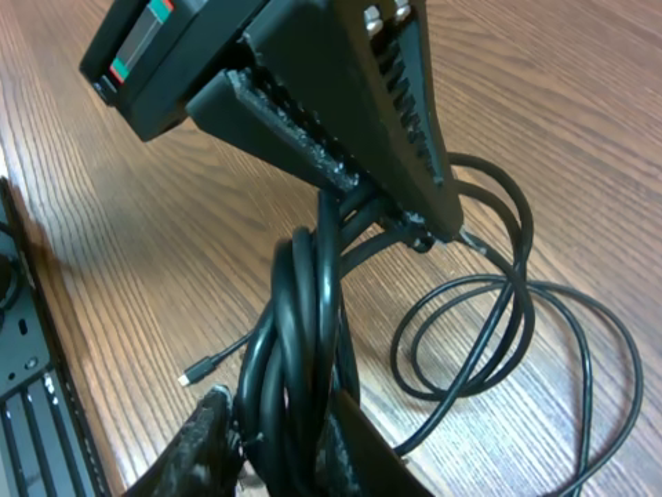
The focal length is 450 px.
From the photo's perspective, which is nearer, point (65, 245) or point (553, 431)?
point (553, 431)

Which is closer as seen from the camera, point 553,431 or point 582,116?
point 553,431

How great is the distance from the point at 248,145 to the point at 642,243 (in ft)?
1.09

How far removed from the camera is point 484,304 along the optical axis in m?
0.34

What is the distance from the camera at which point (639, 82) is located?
39.8 centimetres

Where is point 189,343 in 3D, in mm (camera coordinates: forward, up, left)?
(352, -76, 114)

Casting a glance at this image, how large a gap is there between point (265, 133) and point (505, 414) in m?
0.27

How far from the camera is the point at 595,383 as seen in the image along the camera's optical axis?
0.31 metres

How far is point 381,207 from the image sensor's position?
121 mm

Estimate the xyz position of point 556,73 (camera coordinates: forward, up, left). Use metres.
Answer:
(0.414, 0.155, -0.199)

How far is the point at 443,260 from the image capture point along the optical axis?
0.35 meters

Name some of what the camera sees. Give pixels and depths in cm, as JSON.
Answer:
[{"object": "black slotted rail", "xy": [3, 361], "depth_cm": 33.5}]

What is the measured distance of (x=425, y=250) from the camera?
13.5 cm

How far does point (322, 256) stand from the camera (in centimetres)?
9.6

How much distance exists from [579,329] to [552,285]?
34mm

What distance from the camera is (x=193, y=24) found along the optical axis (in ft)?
0.31

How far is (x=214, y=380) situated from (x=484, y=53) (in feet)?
1.26

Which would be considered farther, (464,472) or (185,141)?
(185,141)
